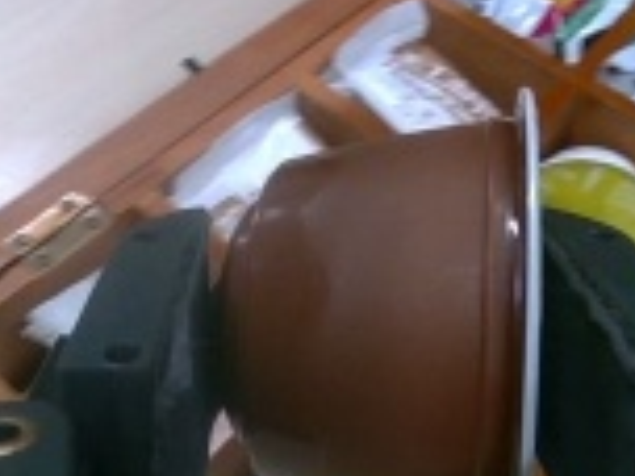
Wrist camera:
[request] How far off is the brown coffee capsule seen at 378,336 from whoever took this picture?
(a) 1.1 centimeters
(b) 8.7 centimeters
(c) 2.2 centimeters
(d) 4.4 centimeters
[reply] b
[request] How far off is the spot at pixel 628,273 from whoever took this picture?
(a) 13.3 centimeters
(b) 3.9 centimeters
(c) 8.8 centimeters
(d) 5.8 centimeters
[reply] c
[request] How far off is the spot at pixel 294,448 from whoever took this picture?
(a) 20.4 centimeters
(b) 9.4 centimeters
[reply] b
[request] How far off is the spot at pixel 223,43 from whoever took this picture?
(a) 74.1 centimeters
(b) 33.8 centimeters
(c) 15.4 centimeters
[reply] b
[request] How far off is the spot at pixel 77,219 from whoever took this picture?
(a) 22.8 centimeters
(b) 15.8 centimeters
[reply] a
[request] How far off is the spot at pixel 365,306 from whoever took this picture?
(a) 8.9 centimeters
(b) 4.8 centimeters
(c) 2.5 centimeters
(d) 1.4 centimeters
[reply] a
